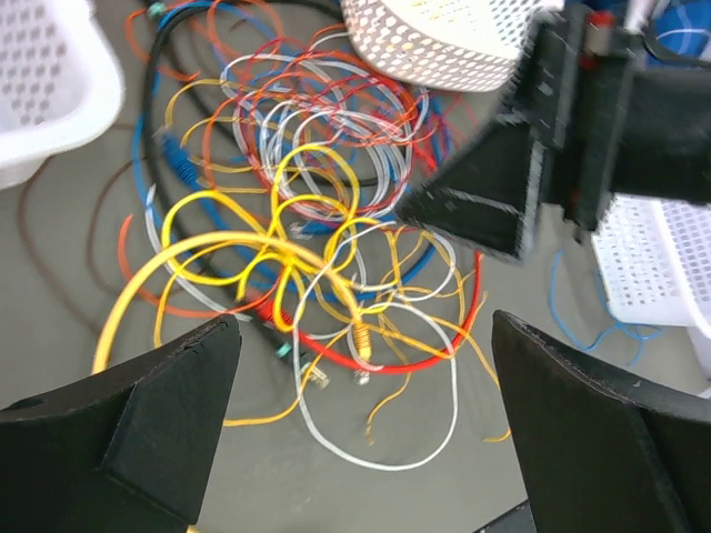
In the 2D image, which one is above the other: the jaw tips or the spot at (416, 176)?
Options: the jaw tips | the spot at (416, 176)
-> the spot at (416, 176)
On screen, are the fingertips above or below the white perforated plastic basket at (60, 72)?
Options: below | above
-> below
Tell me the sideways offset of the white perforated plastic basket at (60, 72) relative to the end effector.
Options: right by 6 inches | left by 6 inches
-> left by 6 inches
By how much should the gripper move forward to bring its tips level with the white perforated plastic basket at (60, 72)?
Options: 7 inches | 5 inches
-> 5 inches
